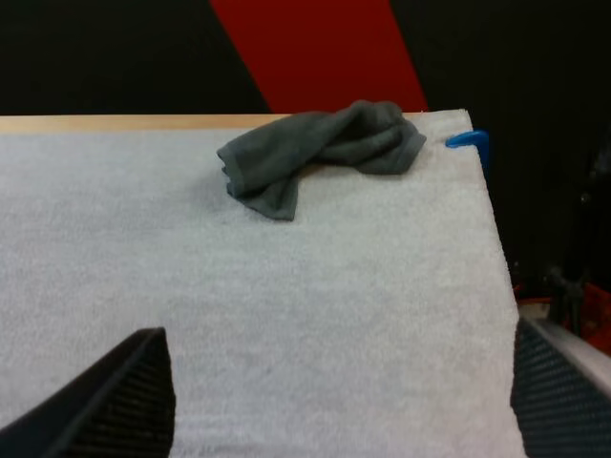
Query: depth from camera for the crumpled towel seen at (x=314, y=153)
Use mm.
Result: 682 millimetres
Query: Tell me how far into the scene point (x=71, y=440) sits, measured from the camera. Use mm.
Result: 72 millimetres
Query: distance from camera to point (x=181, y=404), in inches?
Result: 18.7 inches
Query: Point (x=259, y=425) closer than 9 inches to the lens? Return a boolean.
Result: false
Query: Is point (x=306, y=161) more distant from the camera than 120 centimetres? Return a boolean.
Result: false
